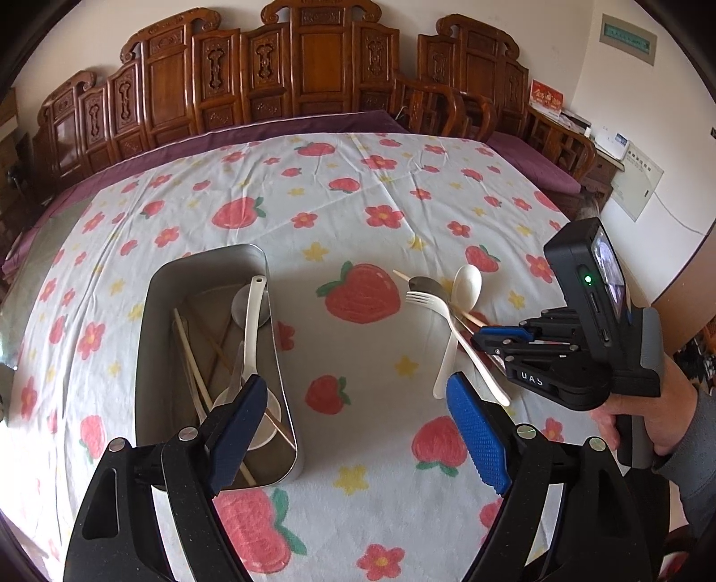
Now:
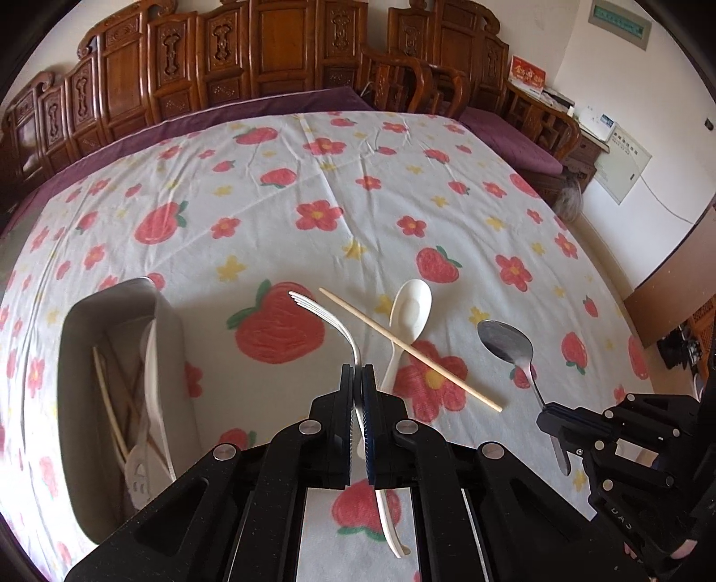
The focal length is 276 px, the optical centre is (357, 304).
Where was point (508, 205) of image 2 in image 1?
[533, 217]
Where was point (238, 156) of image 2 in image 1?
[303, 164]
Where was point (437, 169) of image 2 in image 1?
[474, 185]
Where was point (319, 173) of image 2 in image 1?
[379, 184]
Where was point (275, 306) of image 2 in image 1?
[358, 281]
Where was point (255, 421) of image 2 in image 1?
[345, 369]
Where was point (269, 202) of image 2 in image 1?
[341, 203]
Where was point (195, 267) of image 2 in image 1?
[281, 249]
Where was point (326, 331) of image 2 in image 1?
[402, 301]
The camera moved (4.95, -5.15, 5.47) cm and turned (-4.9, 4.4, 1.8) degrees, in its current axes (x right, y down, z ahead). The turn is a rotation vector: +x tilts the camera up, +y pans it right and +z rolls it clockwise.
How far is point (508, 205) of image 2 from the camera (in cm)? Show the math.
Same point in image 1: (533, 217)
Lens distortion: too large to triangulate
Depth: about 37.5 cm
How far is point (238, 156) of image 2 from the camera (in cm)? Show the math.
Same point in image 1: (303, 164)
Lens distortion: too large to triangulate
Depth: about 36.5 cm
